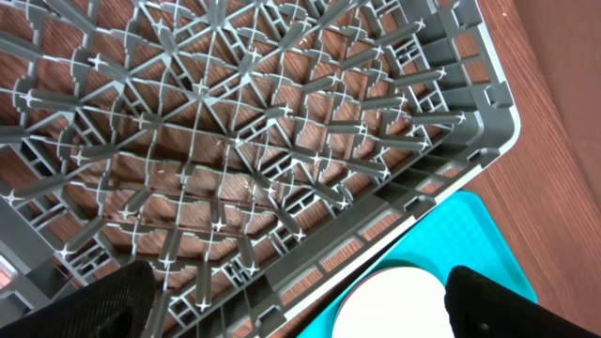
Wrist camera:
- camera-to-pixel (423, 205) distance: 31.5 cm
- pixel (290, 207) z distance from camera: 36.1 cm
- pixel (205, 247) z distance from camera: 34.6 cm
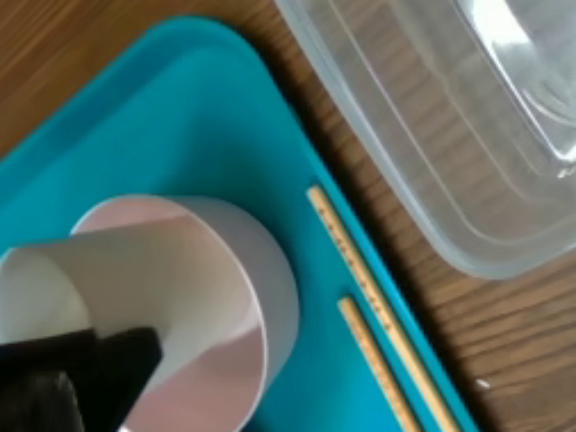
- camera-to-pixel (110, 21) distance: 39.5 cm
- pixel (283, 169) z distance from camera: 35.2 cm
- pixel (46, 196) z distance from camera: 44.7 cm
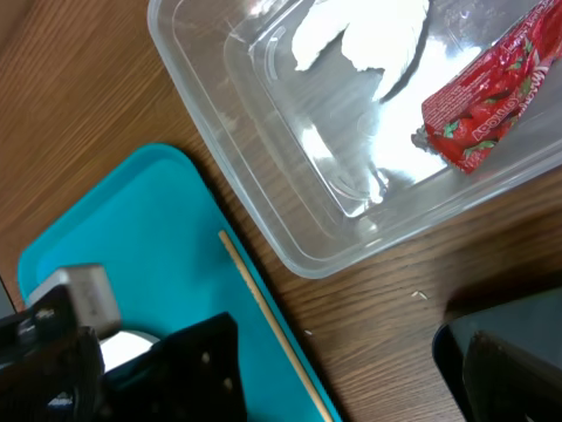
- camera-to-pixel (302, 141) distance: 29.7 cm
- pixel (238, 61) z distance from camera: 30.2 cm
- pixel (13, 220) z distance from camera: 46.3 cm
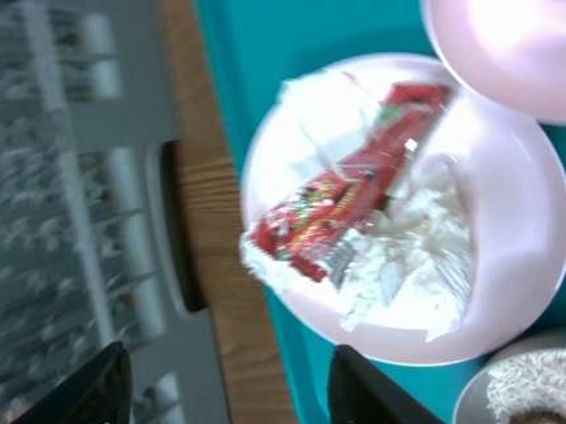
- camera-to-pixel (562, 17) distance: 20.7 cm
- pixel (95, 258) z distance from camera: 28.4 cm
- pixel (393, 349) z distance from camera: 28.1 cm
